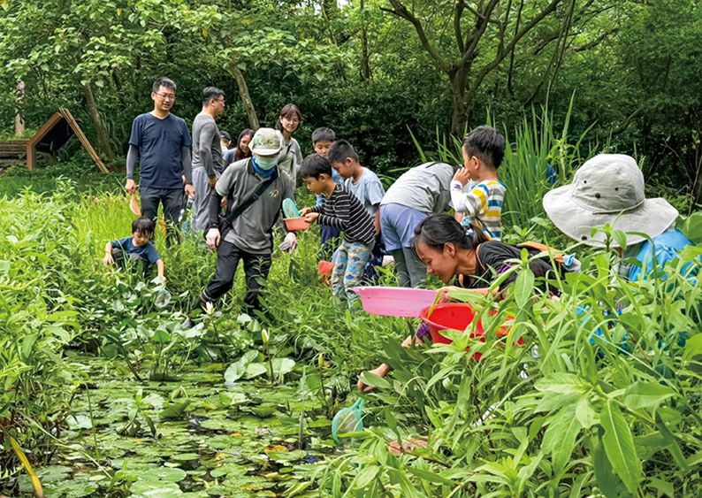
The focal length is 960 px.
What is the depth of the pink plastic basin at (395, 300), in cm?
402.0
